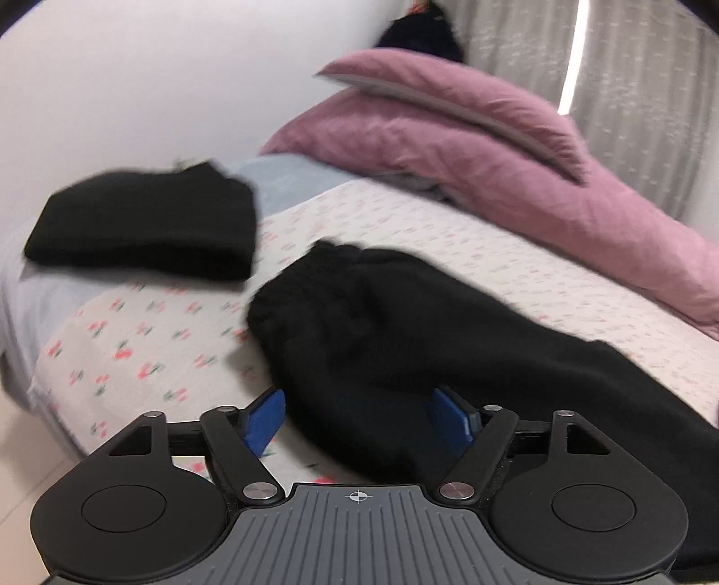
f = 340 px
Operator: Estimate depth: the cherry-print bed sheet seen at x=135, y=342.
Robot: Roughly 0.203 m from the viewpoint.
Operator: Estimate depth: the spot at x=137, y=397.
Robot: Roughly 0.171 m from the viewpoint.
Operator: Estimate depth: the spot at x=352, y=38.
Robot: Roughly 1.488 m from the viewpoint.
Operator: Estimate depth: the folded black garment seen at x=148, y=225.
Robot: Roughly 0.266 m from the viewpoint.
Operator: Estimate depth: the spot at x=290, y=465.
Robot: Roughly 0.166 m from the viewpoint.
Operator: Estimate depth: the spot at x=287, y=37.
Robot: Roughly 1.112 m from the viewpoint.
